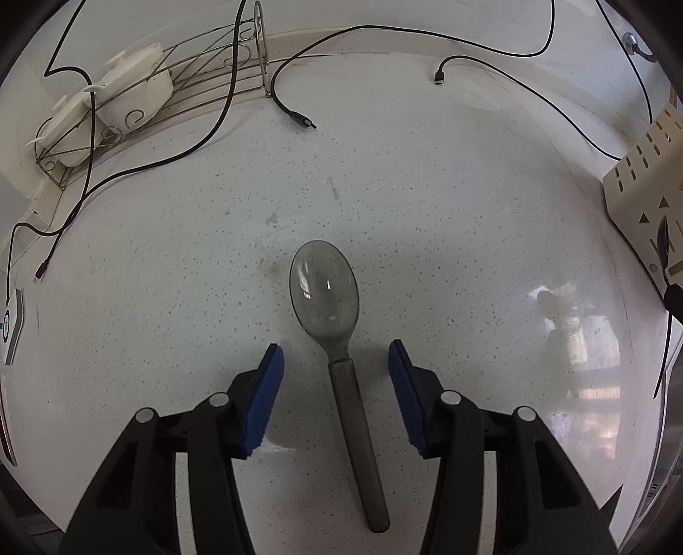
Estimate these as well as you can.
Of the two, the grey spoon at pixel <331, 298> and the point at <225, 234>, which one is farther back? The point at <225, 234>.
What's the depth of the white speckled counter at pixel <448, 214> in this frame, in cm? ~15.2 cm.
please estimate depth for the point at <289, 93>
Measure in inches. ~7.7 in.
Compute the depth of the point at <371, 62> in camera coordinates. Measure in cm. ~21.9 cm.
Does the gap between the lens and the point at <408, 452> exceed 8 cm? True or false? True.
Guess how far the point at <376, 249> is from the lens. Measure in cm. ~14.5 cm.
